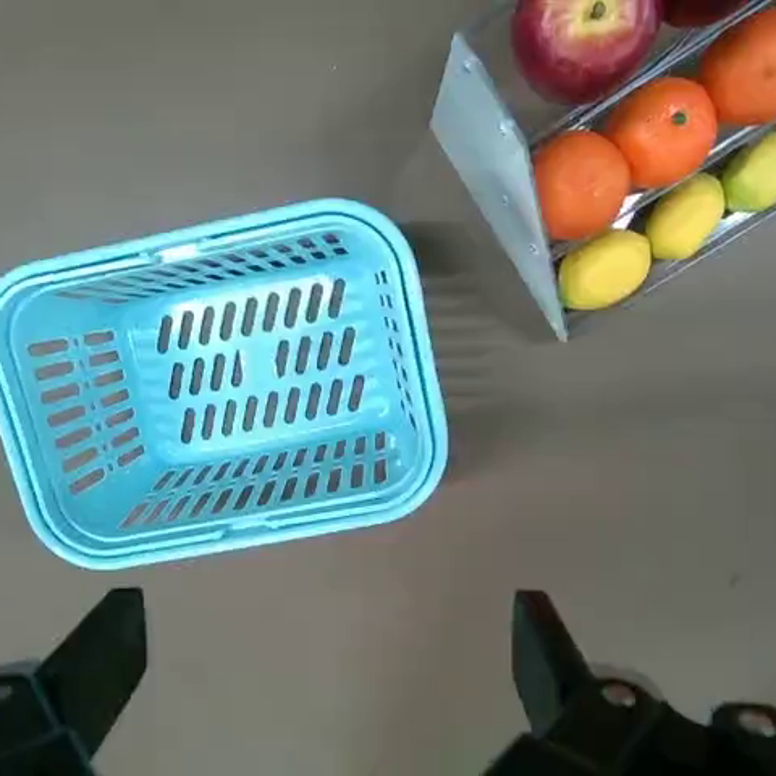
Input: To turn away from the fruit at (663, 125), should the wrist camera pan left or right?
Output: left
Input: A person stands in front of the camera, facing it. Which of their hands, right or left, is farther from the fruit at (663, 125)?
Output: right
